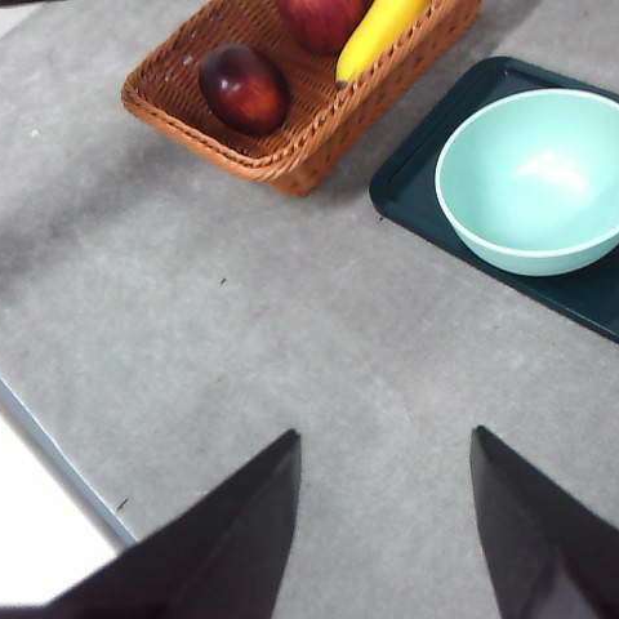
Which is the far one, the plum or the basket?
the plum
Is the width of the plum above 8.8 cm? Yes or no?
No
